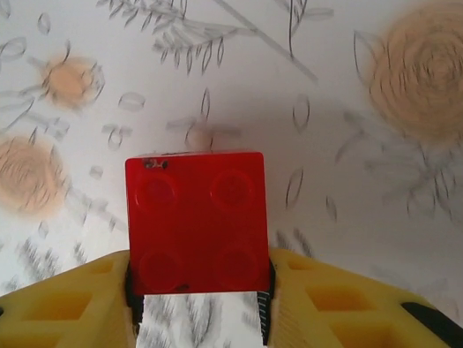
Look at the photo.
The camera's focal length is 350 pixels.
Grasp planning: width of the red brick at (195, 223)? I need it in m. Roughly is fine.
Close to 0.03 metres.
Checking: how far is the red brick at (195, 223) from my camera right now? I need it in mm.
The depth is 77 millimetres.
